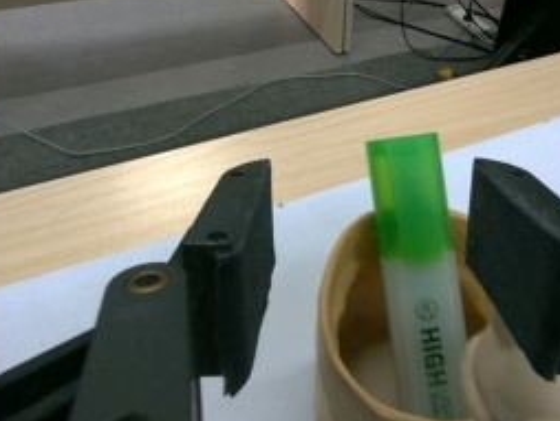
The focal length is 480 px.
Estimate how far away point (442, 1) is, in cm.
215.3
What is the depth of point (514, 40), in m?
1.46
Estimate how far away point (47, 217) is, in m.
0.29
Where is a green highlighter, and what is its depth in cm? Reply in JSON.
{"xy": [413, 261], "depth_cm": 15.2}
